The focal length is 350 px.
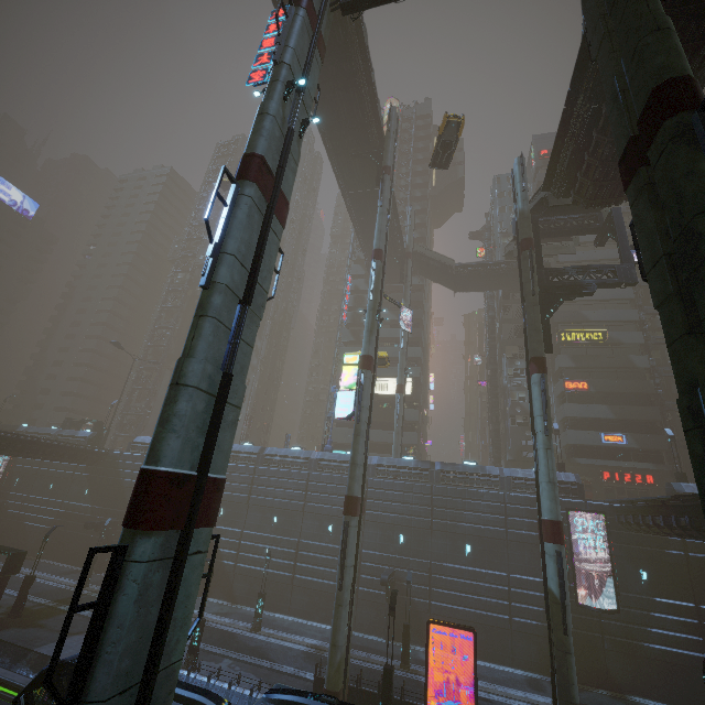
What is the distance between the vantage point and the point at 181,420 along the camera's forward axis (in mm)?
7531

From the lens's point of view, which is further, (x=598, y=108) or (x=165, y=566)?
(x=598, y=108)

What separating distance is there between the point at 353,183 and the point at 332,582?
38960 millimetres

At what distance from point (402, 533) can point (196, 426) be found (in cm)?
2822

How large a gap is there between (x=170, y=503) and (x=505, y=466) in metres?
44.1

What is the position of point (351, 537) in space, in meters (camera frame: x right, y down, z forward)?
(-0.03, 10.48, 20.02)

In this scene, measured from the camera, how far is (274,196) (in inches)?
434

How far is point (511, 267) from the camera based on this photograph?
4359 cm

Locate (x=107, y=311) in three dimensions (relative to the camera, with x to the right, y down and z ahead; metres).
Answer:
(-51.76, -8.72, 74.44)

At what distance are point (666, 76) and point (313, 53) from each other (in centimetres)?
1194

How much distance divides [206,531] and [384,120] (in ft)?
267

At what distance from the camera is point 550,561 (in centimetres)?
1742

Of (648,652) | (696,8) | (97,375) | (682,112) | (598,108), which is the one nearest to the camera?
(682,112)

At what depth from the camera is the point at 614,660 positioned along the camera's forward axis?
2448 cm

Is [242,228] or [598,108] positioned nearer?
[242,228]

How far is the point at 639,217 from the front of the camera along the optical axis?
27.7 ft

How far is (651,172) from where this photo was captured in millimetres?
8281

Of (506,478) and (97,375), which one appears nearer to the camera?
(506,478)

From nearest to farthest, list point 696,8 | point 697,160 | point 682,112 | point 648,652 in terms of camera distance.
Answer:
point 697,160 → point 682,112 → point 696,8 → point 648,652

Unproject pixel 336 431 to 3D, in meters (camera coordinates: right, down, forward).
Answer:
(-2.18, 10.73, 48.03)

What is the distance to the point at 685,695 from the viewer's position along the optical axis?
23.0 metres

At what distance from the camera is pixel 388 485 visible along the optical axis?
32.6m

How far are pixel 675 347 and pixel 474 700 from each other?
1883 centimetres
